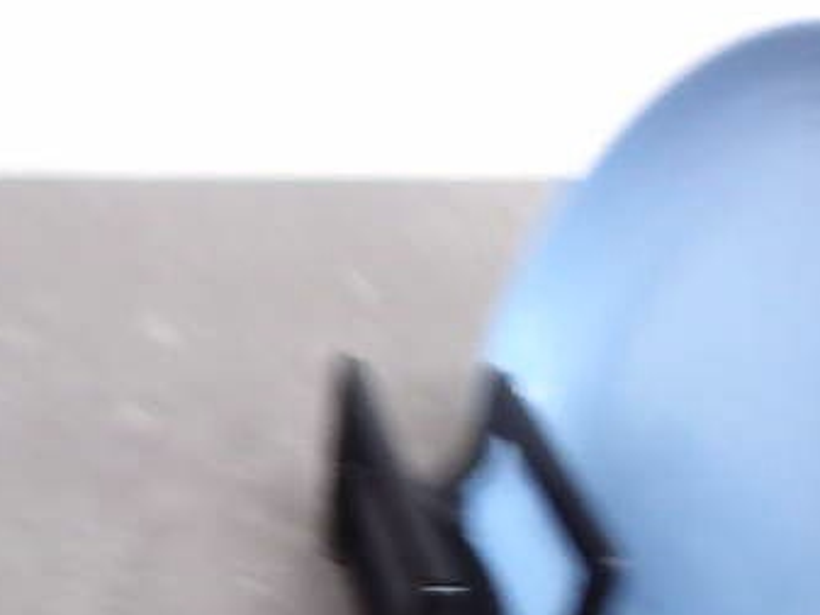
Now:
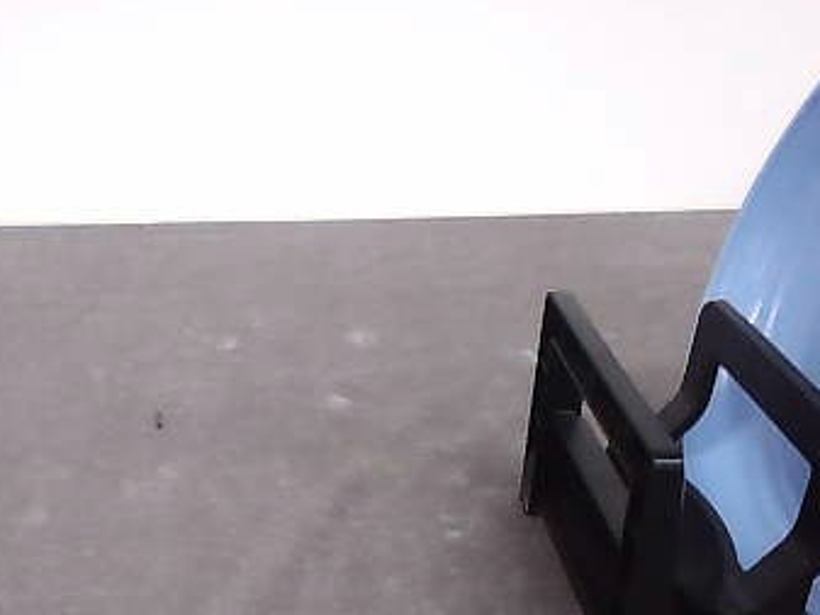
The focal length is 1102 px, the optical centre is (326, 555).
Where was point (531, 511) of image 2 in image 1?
[337, 559]
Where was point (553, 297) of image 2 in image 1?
[353, 365]
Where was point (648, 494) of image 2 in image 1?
out of view
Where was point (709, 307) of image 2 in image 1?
[500, 376]
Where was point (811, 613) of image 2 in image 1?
out of view
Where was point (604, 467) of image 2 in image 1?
[401, 543]
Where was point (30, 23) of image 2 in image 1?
out of view
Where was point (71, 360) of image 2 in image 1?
out of view
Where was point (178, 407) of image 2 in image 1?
out of view
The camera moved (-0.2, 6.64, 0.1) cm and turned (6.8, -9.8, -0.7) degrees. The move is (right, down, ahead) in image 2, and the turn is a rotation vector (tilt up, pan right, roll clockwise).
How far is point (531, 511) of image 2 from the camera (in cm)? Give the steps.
In image 1: (337, 559)
Lens distortion: small
Corrected for the turn = (337, 559) rotated by (-6.8, 9.8, 0.7) degrees = (528, 693)
Parallax in y = 693 − 511 = 182 px
Pixels from centre = 693 − 555 = 138 px
Depth = (focal length × move down − pixels from centre × move ahead) / parallax = (1102 × 6.64 − 138 × 0.1) / 182 = (7317.28 − 13.8) / 182 = 7303.48 / 182 = 40.1 cm
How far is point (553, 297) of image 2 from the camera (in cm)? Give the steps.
In image 1: (353, 365)
Lens distortion: small
Corrected for the turn = (353, 365) rotated by (-6.8, 9.8, 0.7) degrees = (544, 497)
Parallax in y = 497 − 297 = 200 px
Pixels from centre = 497 − 555 = -58 px
Depth = (focal length × move down − pixels from centre × move ahead) / parallax = (1102 × 6.64 − (-58) × 0.1) / 200 = (7317.28 − (-5.8)) / 200 = 7323.08 / 200 = 36.6 cm
